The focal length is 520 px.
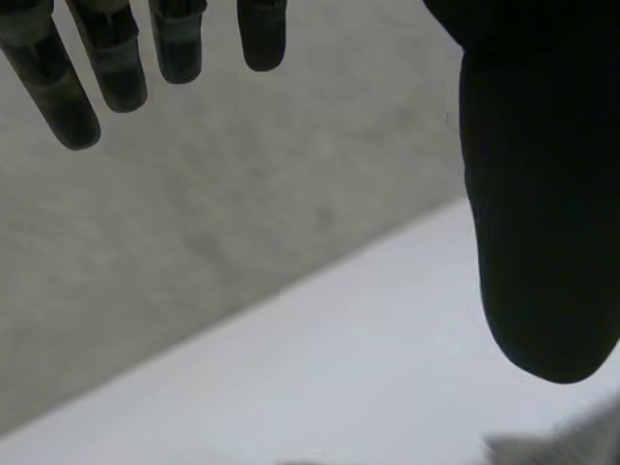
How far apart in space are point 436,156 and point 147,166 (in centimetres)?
46.6

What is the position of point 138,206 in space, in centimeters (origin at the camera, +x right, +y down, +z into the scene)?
(-20.8, -3.1, 61.6)

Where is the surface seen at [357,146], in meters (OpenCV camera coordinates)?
(0.069, -0.126, 0.774)

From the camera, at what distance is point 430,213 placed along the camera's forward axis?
85.8cm

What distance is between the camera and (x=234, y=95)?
0.670 meters

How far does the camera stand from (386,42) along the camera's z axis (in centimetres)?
78.6

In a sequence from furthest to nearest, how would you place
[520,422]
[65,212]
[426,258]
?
1. [426,258]
2. [65,212]
3. [520,422]

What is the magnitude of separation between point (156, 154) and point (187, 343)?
24.0 centimetres

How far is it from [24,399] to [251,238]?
0.338m

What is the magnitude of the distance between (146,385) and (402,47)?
0.604 metres

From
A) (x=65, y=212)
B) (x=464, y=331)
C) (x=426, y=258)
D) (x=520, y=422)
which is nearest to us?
(x=520, y=422)

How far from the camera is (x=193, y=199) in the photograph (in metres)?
0.651

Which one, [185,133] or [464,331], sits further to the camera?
[185,133]

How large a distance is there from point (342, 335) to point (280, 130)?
0.306 m

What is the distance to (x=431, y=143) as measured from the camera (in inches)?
33.35

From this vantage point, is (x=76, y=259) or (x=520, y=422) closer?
(x=520, y=422)

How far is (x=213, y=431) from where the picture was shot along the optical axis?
43.8 cm

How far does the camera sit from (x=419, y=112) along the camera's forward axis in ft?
2.720

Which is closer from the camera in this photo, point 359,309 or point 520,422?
point 520,422

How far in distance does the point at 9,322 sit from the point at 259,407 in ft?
1.024

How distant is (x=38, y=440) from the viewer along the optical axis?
0.518 m

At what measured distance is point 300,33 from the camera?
0.711 m

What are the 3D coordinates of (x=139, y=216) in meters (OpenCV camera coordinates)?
(-0.207, -0.020, 0.617)
